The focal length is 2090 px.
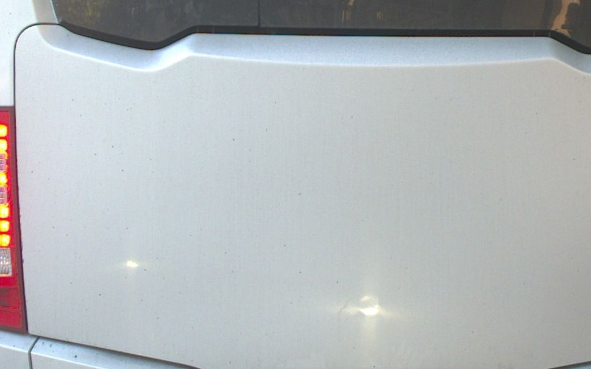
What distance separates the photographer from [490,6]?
6.26m

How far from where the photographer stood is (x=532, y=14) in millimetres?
6314

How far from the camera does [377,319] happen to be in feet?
20.6

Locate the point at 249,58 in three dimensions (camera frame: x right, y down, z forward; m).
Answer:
(-0.14, -0.37, 6.24)

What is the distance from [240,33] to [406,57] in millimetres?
502

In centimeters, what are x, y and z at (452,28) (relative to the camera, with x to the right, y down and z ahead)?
(47, -47, 630)

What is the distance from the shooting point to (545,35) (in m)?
6.26

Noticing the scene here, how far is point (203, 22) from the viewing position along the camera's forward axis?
6.29m

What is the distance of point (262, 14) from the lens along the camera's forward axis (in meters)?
6.25

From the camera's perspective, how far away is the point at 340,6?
6253 millimetres

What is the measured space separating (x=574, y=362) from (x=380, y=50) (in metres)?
1.10

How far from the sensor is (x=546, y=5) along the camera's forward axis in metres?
6.30

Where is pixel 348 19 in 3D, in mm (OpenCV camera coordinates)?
(158, -490, 6233)

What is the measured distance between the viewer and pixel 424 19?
20.6ft

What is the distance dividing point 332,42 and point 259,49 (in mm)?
224
